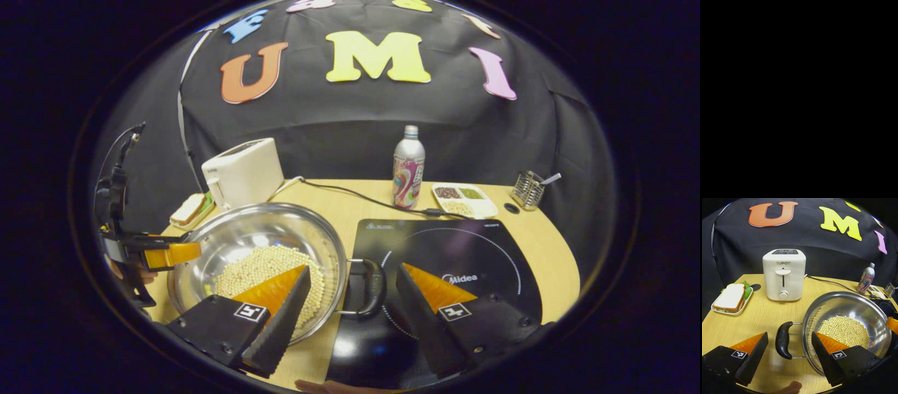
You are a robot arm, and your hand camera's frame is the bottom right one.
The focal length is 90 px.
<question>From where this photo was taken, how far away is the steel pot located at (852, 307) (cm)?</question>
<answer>23.3 cm.</answer>
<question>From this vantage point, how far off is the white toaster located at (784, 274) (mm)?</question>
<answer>195 mm.</answer>
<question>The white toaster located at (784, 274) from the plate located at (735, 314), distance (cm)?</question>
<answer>18.0 cm.</answer>
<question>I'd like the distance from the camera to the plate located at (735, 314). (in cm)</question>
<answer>18.4 cm.</answer>
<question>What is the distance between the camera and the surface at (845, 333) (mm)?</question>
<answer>190 mm.</answer>
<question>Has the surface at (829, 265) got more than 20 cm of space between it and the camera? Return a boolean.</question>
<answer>True</answer>
